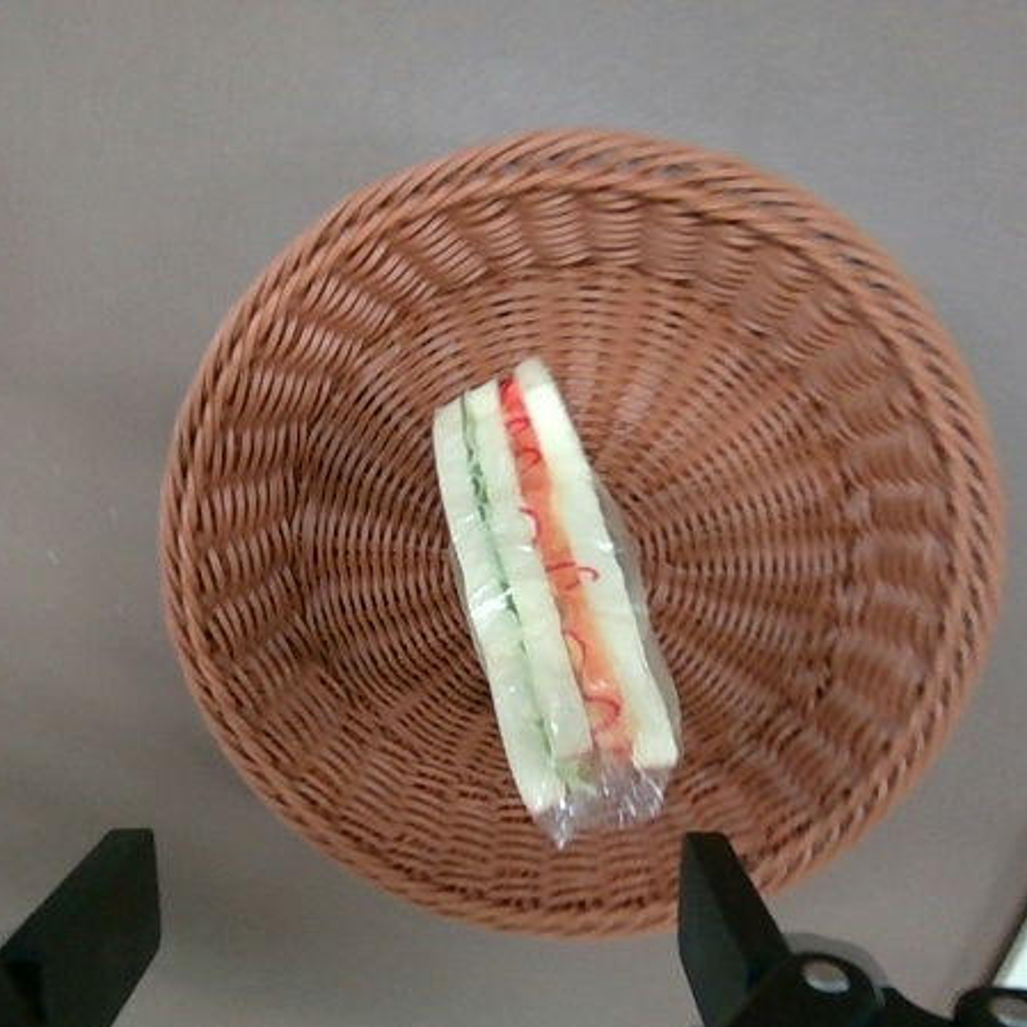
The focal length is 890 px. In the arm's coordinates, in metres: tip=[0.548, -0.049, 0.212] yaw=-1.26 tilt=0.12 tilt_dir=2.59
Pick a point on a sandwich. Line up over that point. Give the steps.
Sandwich: pixel (552, 598)
Spot straight below the gripper: (480, 646)
Gap right in the image ≈ 0.021 m
Gap up in the image ≈ 0.014 m
Image right, in the arm's axes = (cos(yaw), sin(yaw)) = (cos(-1.26), sin(-1.26)) = (0.306, -0.952)
Image up, in the arm's axes = (-sin(yaw), cos(yaw)) = (0.952, 0.306)
Move = gap right · image right + gap up · image up = 0.021 · (0.306, -0.952) + 0.014 · (0.952, 0.306) = (0.020, -0.016) m
Goal = tip + move = (0.548, -0.049) + (0.020, -0.016) = (0.568, -0.065) m
Length of the move = √(0.020² + (-0.016)²) = 0.026 m
Lined up to begin with (within 0.02 m)? 0.026 ≥ 0.02, so no
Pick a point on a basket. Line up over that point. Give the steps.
Basket: pixel (794, 447)
Spot straight below the gripper: (480, 646)
Gap right in the image ≈ 0.110 m
Gap up in the image ≈ 0.051 m
Image right, in the arm's axes = (cos(yaw), sin(yaw)) = (cos(-1.26), sin(-1.26)) = (0.306, -0.952)
Image up, in the arm's axes = (-sin(yaw), cos(yaw)) = (0.952, 0.306)
Move = gap right · image right + gap up · image up = 0.110 · (0.306, -0.952) + 0.051 · (0.952, 0.306) = (0.082, -0.089) m
Goal = tip + move = (0.548, -0.049) + (0.082, -0.089) = (0.630, -0.138) m
Length of the move = √(0.082² + (-0.089)²) = 0.121 m
Lined up to begin with (within 0.02 m)? 0.121 ≥ 0.02, so no
